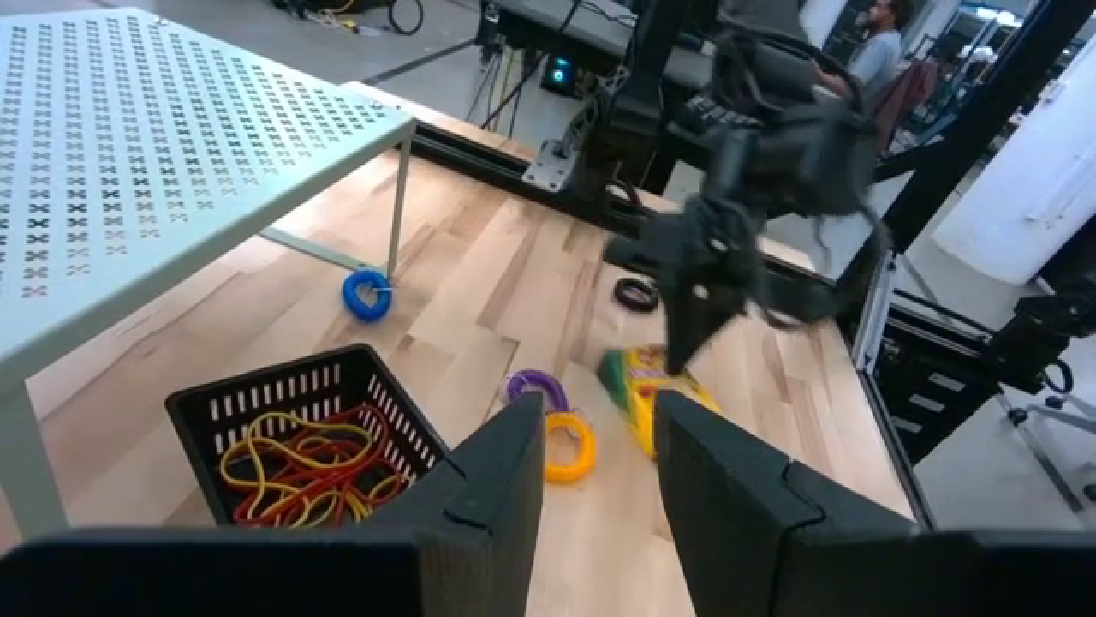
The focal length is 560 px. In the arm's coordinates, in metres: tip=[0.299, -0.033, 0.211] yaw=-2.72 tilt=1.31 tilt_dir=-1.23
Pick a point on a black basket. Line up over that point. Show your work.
Black basket: at (317, 386)
Where the gripper would land: below the image
Error right in the image ≈ -0.103 m
Error up in the image ≈ 0.172 m
Image right, in the arm's axes = (cos(yaw), sin(yaw)) = (cos(-2.72), sin(-2.72)) = (-0.912, -0.409)
Image up, in the arm's axes = (-sin(yaw), cos(yaw)) = (0.409, -0.912)
Move = error right · image right + error up · image up = -0.103 · (-0.912, -0.409) + 0.172 · (0.409, -0.912) = (0.164, -0.115) m
Target = tip + move = (0.299, -0.033) + (0.164, -0.115) = (0.463, -0.148) m
Distance to move = √(0.164² + (-0.115)²) = 0.200 m
Lined up to begin with (within 0.02 m)? 0.200 ≥ 0.02, so no
